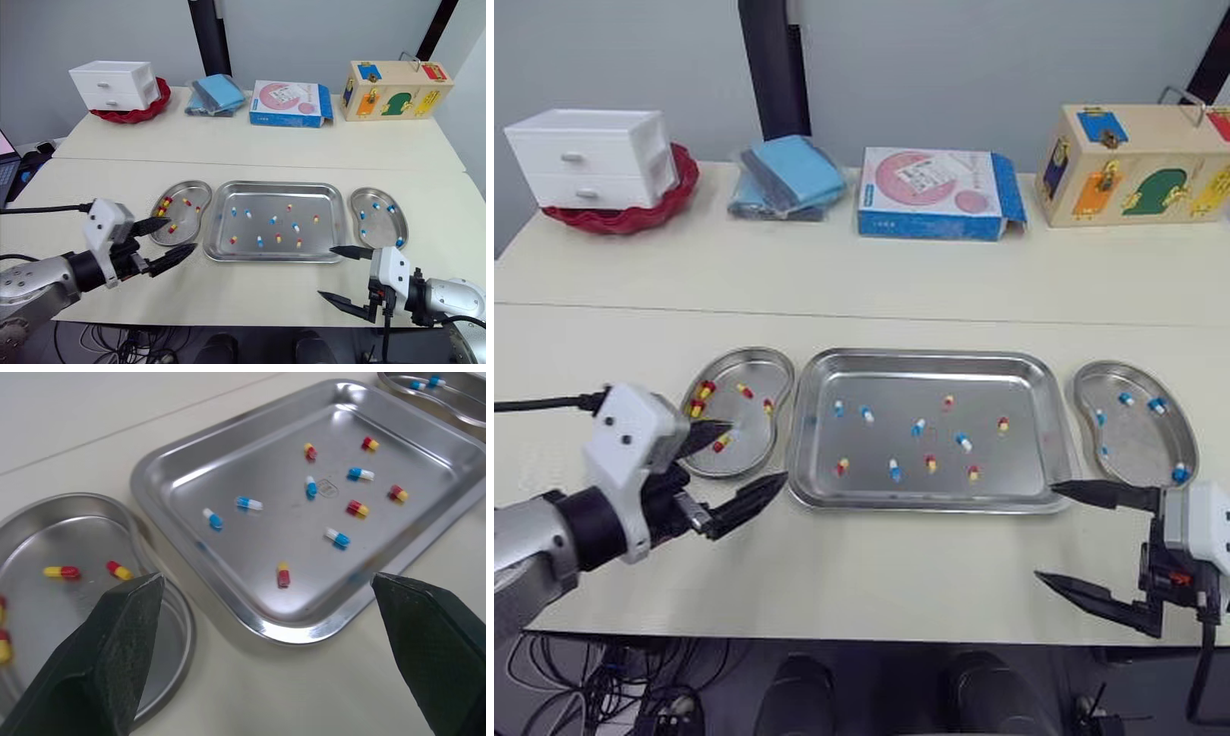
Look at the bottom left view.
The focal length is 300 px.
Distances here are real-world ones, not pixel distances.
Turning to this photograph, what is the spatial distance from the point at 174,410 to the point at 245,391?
3.73 inches

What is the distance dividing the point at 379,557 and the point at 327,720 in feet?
0.417

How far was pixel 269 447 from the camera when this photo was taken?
12.15 inches

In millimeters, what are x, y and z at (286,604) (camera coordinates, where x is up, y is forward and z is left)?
(-34, 210, -29)

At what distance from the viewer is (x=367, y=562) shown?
0.766 ft

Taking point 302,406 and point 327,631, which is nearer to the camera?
point 327,631

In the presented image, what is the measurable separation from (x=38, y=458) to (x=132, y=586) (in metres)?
0.281

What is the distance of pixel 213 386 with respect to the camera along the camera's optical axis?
1.221 feet

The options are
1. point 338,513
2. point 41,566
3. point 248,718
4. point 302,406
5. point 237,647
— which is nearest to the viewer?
point 248,718

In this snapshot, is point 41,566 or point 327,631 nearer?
point 327,631

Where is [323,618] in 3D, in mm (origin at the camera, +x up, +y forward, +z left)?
(-37, 180, -48)

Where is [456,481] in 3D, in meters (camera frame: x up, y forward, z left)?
(0.074, 0.291, -0.209)

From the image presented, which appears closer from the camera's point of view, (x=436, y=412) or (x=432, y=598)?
(x=432, y=598)

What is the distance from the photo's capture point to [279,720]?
0.554 feet

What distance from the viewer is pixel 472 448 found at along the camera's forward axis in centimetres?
28.8

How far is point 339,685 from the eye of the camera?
0.181m

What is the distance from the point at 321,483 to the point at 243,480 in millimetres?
73

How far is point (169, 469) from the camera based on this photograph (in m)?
0.262

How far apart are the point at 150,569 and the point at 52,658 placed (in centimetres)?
13.2

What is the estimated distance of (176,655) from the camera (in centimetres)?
18.1

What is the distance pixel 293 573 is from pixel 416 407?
0.275m

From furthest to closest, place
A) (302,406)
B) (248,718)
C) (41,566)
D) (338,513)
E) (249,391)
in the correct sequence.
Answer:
(249,391)
(302,406)
(338,513)
(41,566)
(248,718)

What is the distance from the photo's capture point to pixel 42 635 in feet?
0.621
